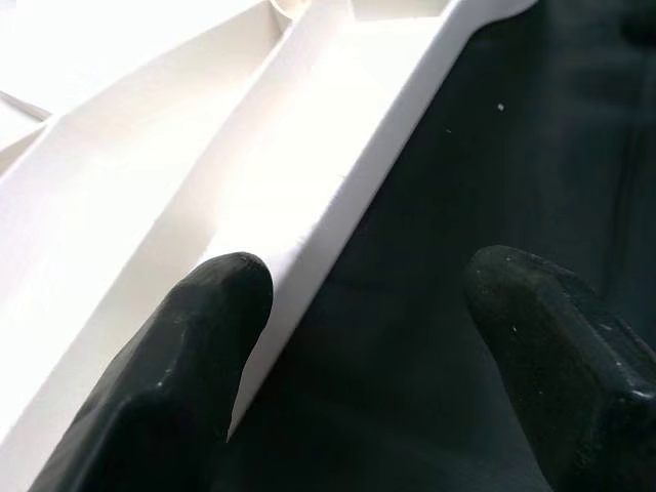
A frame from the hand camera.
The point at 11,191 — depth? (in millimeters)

150 millimeters.

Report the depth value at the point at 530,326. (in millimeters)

71 millimeters.

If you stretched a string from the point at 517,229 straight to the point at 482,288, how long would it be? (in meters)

0.079 meters.

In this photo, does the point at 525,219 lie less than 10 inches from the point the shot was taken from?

Yep.

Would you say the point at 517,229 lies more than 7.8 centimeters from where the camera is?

Yep.

